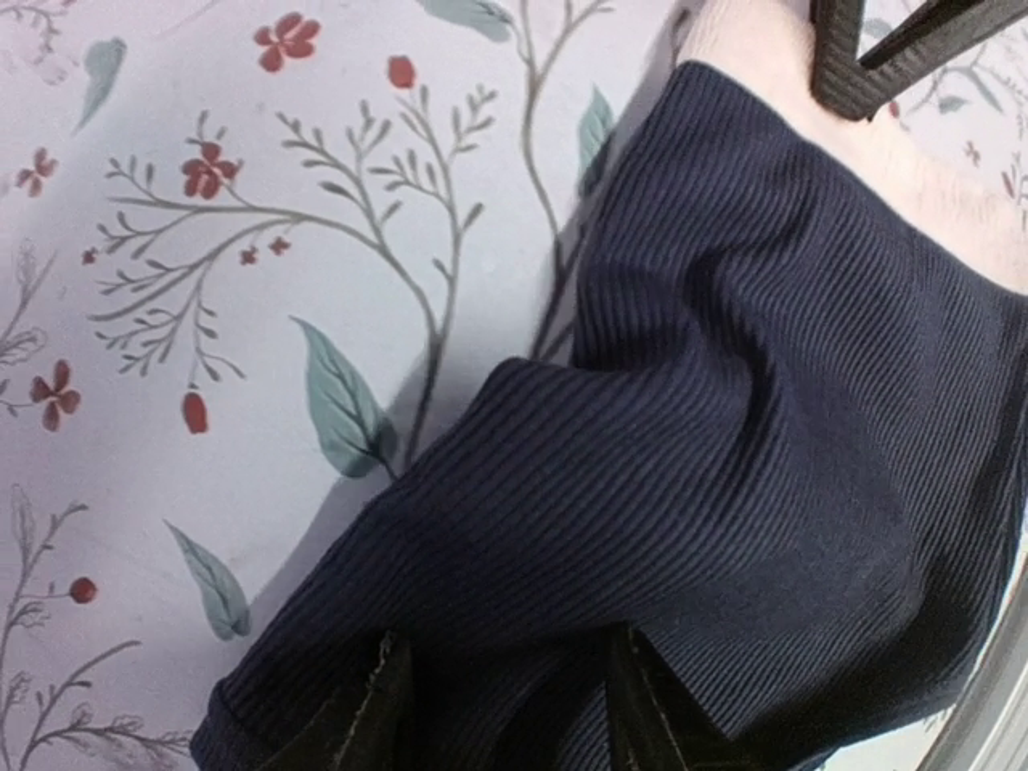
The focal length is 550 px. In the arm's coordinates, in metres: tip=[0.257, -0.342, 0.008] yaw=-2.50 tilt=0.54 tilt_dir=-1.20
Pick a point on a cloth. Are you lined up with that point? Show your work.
Cloth: at (765, 473)
Spot straight below the gripper: (510, 654)
Offset right in the image ≈ 0.043 m
Offset up in the image ≈ 0.034 m
Image right, in the arm's axes = (cos(yaw), sin(yaw)) = (cos(-2.50), sin(-2.50)) = (-0.801, -0.598)
Image up, in the arm's axes = (-sin(yaw), cos(yaw)) = (0.598, -0.801)
Move = offset right * image right + offset up * image up = 0.043 * (-0.801, -0.598) + 0.034 * (0.598, -0.801) = (-0.014, -0.053) m
Target = tip + move = (0.257, -0.342) + (-0.014, -0.053) = (0.243, -0.395) m
Distance to move = sqrt((-0.014)^2 + (-0.053)^2) = 0.055 m
Lined up (within 0.02 m)? 0.055 >= 0.02, so no
